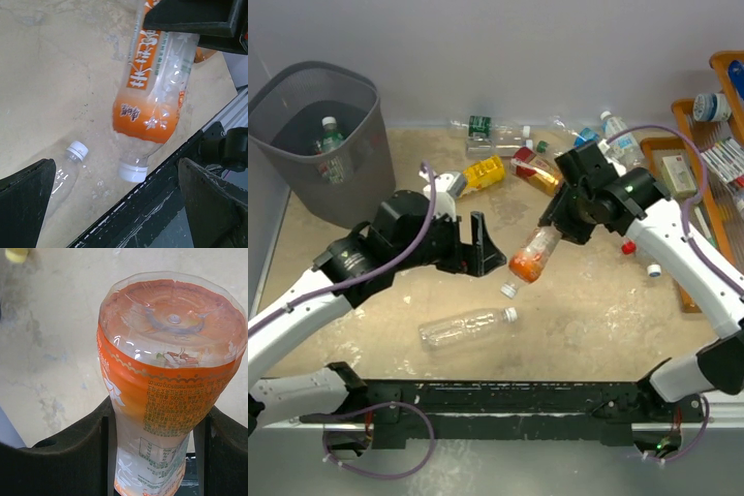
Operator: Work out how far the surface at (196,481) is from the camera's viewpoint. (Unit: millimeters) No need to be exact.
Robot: 462
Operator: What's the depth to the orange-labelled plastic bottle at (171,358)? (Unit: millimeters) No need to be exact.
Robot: 86
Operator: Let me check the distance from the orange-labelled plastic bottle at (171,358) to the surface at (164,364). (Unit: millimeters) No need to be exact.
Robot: 4
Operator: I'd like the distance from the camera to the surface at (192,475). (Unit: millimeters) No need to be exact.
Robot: 461
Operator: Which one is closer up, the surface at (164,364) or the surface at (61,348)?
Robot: surface at (164,364)
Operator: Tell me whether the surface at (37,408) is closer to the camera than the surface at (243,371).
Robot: no
